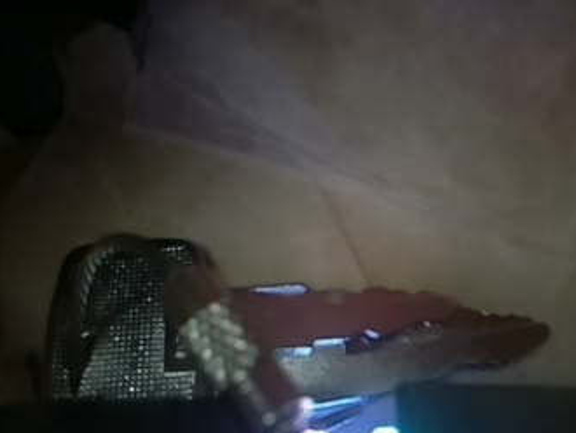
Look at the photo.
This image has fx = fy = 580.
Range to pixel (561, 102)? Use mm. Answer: 73 millimeters.
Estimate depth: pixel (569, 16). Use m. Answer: 0.067 meters.
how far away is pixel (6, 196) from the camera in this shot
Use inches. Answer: 3.2 inches.
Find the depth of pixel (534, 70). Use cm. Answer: 7.2 centimeters.
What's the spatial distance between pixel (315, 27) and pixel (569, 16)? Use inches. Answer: 1.2 inches.
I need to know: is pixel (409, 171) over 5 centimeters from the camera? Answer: Yes.
